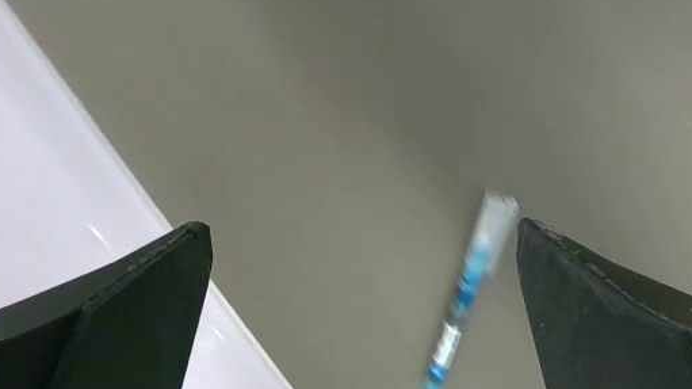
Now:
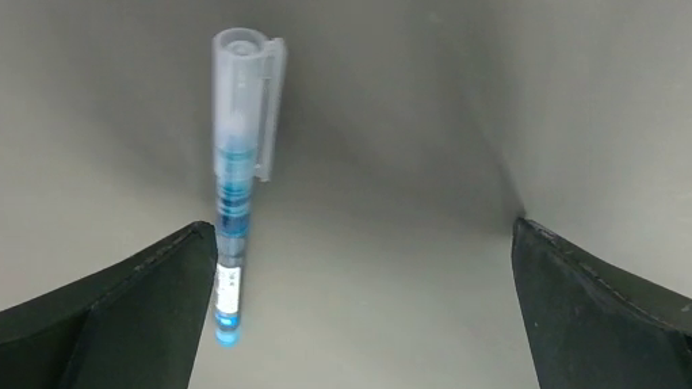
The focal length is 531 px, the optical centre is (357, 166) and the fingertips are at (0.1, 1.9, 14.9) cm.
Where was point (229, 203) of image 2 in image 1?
[467, 284]
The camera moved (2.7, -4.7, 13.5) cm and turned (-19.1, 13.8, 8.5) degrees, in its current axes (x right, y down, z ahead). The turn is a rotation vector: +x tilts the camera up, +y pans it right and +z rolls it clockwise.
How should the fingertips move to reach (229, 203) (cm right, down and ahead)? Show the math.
Same point in image 1: (467, 284)
Lens distortion: small
Without the rotation = (467, 284) rotated by (19.1, -13.8, -8.5) degrees = (339, 97)
Parallax in x = 339 - 229 = 110 px
Pixels from centre = 339 - 357 = -18 px
Depth = (focal length × move right - pixels from centre × move ahead) / parallax = (531 × 2.7 - (-18) × 13.5) / 110 = (1433.7 - (-243)) / 110 = 1676.7 / 110 = 15.2 cm
Right of the camera = (x - centre x) × depth / focal length = (229 - 357) × 15.2 / 531 = -3.7 cm
Down from the camera = (y - centre y) × depth / focal length = (203 - 166) × 15.2 / 531 = 1.1 cm
From the fingertips = (right, down, depth) - fingertips = (-3.7, 1.1, 15.2) - (0.1, 1.9, 14.9) = (-3.8, -0.8, 0.3) cm
If I closed now, would that point be between the fingertips? maybe
